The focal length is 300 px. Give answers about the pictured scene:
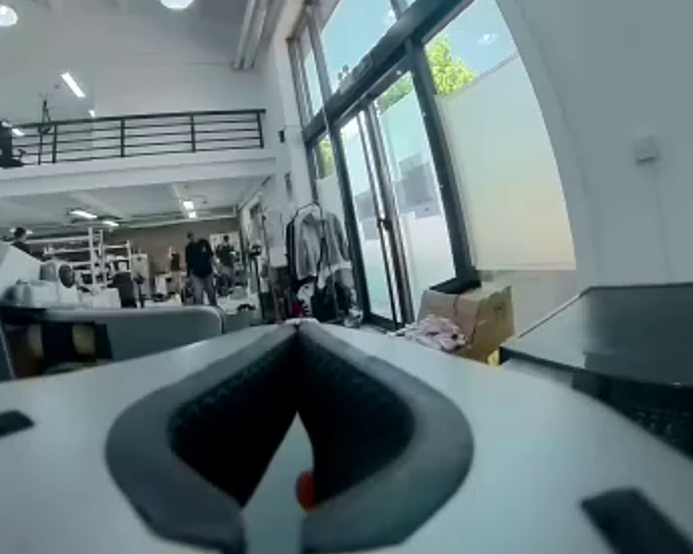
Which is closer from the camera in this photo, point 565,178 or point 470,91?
point 565,178

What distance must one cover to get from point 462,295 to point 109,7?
6103mm

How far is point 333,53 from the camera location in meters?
2.938

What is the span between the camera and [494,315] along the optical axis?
163.9cm

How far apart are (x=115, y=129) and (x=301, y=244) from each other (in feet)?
11.591

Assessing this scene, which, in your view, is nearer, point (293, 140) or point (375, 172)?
point (375, 172)

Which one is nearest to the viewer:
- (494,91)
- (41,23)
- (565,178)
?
(565,178)

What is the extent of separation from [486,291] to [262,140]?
4.328 meters

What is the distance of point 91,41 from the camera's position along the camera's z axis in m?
2.814

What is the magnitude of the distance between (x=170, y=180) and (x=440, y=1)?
430.6 centimetres

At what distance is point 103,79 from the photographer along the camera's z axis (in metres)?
3.139

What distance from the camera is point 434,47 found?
1789mm

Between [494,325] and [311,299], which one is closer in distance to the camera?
[494,325]

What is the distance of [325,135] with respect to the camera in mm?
3666

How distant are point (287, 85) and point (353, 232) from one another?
247.6 cm

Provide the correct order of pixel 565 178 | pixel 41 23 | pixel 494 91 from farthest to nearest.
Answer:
pixel 41 23, pixel 494 91, pixel 565 178

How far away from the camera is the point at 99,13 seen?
2639 mm

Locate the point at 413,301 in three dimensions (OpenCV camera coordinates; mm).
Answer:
(611, 230, 2869)

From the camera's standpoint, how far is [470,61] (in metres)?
1.602

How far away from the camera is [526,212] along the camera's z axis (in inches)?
65.77

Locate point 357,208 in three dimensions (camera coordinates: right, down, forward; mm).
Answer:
(134, -751, 3357)

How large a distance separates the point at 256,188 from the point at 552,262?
4511 mm

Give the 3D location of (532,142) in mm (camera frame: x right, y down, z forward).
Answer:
(1067, -670, 1473)
